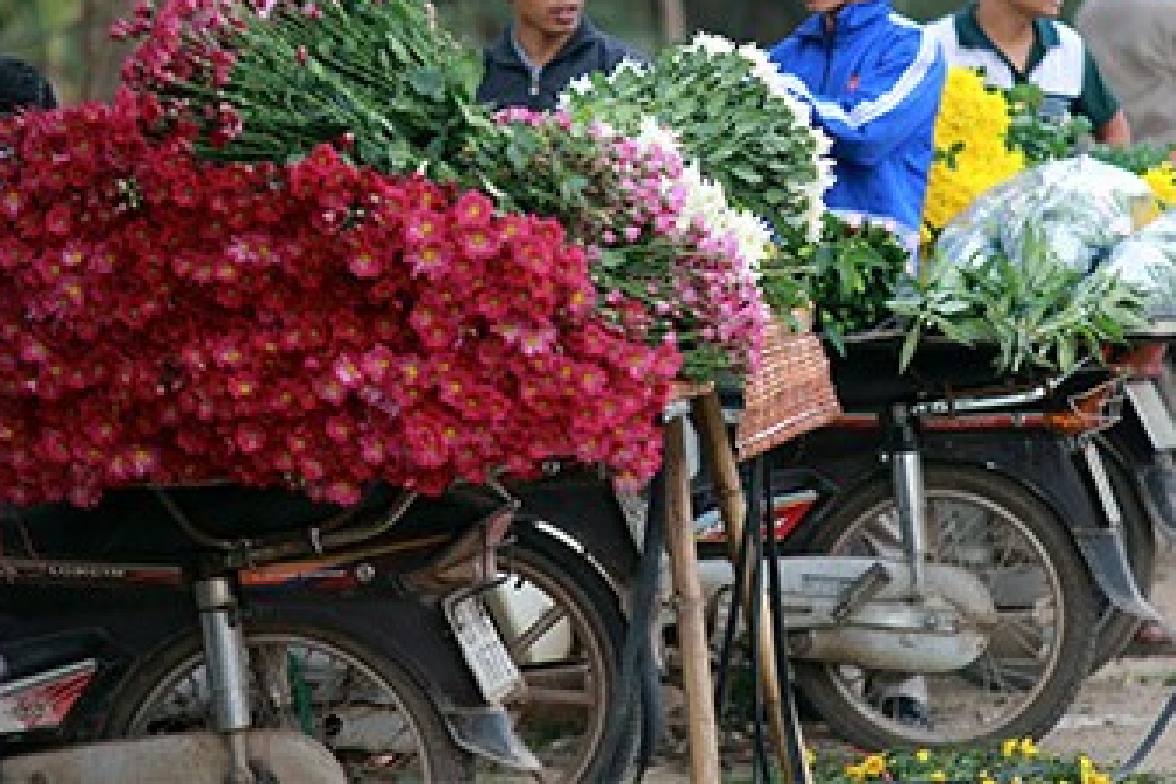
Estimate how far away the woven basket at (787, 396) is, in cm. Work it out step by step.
Edge pixels: (775, 315), (775, 448)
Actual span ~ 27.9 cm
Span in pixels = 448 - 315 = 133 px
Focal length ~ 6270 px
Depth = focal length * actual span / span in pixels = 6270 * 27.9 / 133 = 1315.3 cm
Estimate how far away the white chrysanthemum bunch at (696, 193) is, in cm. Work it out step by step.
Edge pixels: (637, 126), (770, 258)
Actual span ~ 37.5 cm
Span in pixels = sqrt((770 - 637)**2 + (258 - 126)**2) = 187 px
Depth = focal length * actual span / span in pixels = 6270 * 37.5 / 187 = 1257.4 cm
